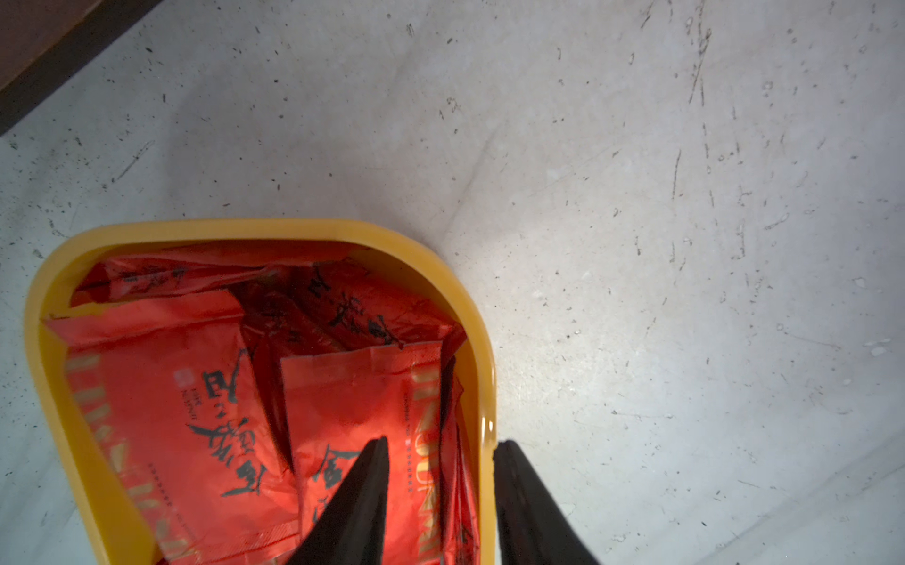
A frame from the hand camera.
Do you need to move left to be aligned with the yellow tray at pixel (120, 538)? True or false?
True.
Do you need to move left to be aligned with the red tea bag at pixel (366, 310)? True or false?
True.
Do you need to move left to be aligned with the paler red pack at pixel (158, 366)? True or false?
True.
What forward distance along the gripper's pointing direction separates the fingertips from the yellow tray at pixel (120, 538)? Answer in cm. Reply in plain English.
Roughly 1.1 cm ahead of the tips.
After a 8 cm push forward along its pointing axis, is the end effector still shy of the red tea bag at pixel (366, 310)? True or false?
False.
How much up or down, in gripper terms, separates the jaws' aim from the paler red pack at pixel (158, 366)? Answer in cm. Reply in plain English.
Shift 2.0 cm up to line up.
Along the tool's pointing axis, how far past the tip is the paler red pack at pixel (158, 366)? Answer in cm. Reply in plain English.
1.5 cm along the approach axis.
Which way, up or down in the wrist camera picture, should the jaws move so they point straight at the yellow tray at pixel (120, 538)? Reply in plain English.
Down, as the camera sees it.
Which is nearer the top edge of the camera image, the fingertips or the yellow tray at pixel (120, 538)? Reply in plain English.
The fingertips are closer to the top edge than the yellow tray at pixel (120, 538).
